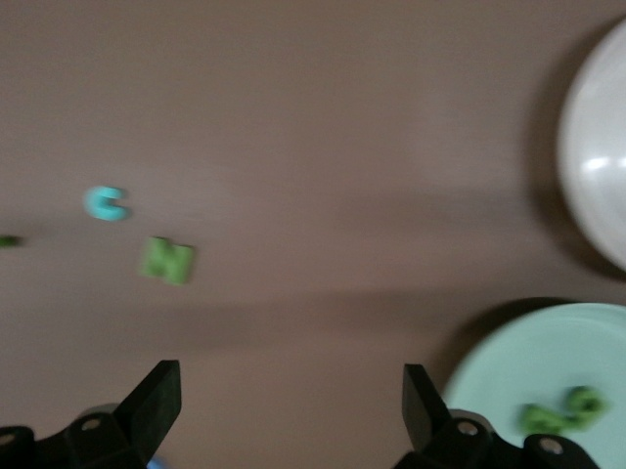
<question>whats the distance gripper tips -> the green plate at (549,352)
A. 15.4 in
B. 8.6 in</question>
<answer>B. 8.6 in</answer>
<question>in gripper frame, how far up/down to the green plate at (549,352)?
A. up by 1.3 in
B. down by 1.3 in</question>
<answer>B. down by 1.3 in</answer>
